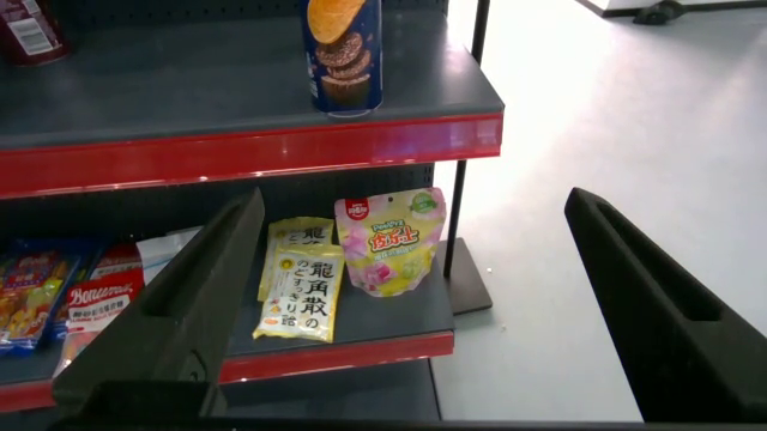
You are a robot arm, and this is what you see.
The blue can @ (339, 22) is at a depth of 12 inches.
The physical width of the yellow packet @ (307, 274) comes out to 5 inches.
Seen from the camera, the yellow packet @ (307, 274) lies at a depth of 29 inches.
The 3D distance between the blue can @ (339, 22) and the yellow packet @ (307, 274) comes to 20 inches.
